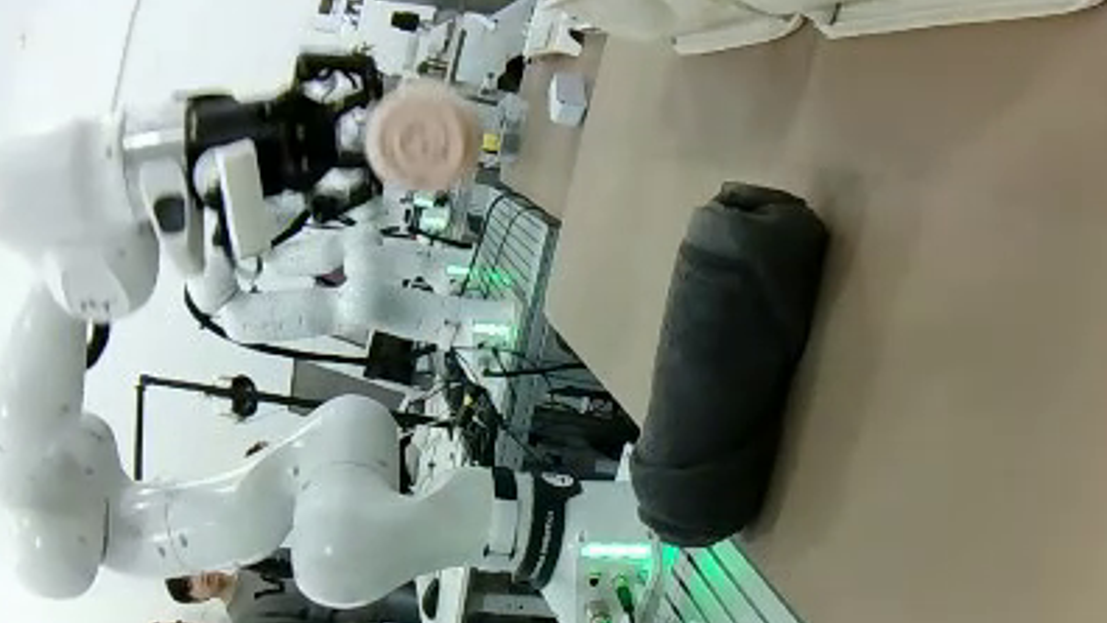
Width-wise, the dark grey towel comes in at 0.076m.
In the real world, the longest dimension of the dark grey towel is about 0.207m.
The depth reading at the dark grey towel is 0.538m.
